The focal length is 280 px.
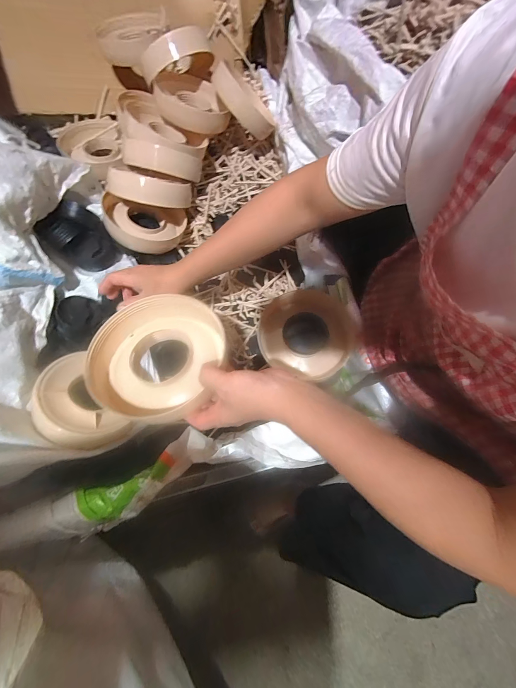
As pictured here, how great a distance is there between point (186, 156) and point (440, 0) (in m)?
0.47

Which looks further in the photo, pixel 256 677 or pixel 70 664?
pixel 256 677

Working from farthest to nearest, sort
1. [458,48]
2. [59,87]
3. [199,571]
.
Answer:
[59,87], [199,571], [458,48]

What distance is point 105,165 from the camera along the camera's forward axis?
23.07 inches

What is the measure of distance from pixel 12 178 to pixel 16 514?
19.34 inches

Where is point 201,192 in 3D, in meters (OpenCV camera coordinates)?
(-0.136, -0.363, 0.674)

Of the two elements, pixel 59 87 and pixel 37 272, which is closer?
pixel 37 272

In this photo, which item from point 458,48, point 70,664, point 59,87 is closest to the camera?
point 458,48

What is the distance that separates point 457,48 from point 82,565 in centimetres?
77.1

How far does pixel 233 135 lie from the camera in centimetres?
68.4

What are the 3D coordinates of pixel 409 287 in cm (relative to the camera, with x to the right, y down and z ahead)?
(24.6, -9.1, 45.7)

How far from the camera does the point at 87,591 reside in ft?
1.45

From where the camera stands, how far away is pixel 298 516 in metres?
0.45

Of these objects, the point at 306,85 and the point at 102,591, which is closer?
the point at 102,591

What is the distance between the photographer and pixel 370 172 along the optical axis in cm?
27.3

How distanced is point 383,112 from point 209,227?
1.482 feet

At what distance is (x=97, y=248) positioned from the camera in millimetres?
528

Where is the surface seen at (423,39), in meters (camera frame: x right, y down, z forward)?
(0.260, -0.478, 0.441)

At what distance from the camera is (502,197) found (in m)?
0.21

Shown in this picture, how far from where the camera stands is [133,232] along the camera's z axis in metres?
0.54

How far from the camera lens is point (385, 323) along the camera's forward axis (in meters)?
0.48

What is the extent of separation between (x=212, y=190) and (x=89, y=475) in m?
0.65

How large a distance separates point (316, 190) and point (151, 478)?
1.491ft
